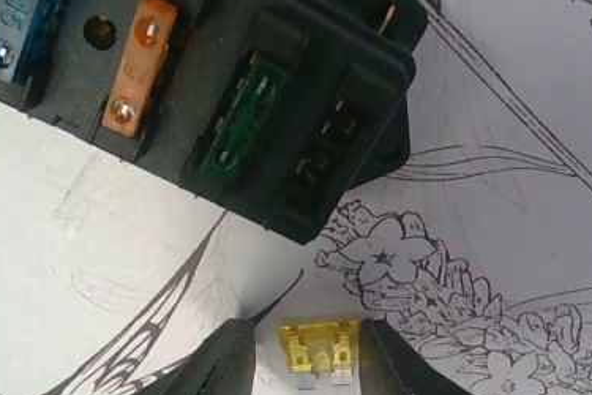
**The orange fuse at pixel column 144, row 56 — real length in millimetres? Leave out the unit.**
19

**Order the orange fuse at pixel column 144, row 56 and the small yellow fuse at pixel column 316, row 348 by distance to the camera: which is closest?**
orange fuse

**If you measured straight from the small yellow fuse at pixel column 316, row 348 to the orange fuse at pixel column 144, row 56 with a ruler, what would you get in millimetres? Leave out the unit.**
86

